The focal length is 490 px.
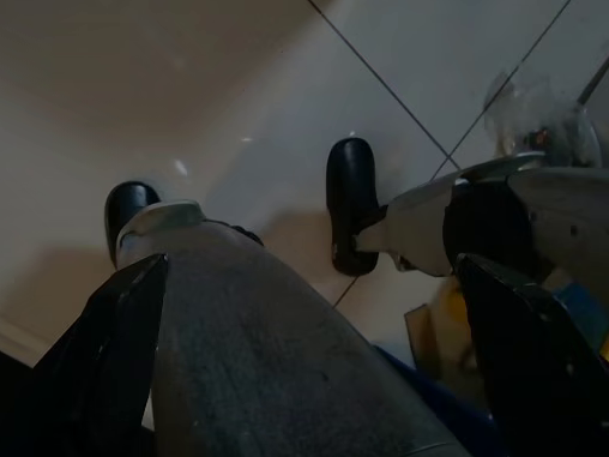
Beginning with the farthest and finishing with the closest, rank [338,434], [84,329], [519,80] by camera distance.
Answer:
[519,80] > [338,434] > [84,329]

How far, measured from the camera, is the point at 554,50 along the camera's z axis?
0.761 m

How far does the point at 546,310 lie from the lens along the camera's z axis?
8.4 cm

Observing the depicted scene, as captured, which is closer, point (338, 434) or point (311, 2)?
point (338, 434)

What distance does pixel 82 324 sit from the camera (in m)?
0.080

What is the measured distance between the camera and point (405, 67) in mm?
684

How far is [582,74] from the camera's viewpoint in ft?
2.581

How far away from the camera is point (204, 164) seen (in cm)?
61.7

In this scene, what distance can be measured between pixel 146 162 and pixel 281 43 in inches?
8.95

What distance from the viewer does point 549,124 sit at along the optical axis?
0.781 metres

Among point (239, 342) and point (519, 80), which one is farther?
point (519, 80)

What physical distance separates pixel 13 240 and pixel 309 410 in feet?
1.817

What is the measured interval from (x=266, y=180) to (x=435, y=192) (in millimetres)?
277

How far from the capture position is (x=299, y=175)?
0.669 metres

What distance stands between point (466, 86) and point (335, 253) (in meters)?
0.316

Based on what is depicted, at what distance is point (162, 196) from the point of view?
0.607 metres

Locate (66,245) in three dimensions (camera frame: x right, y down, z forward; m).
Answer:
(-0.287, 0.020, 0.574)

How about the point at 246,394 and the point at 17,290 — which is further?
the point at 17,290

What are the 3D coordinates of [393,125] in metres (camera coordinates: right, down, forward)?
(0.127, -0.148, 0.700)

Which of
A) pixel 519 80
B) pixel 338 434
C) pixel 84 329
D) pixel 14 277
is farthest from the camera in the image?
pixel 519 80

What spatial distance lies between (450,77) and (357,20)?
0.542 feet

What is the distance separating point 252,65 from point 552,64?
0.479 meters

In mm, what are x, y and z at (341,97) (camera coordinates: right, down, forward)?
(49, -179, 663)
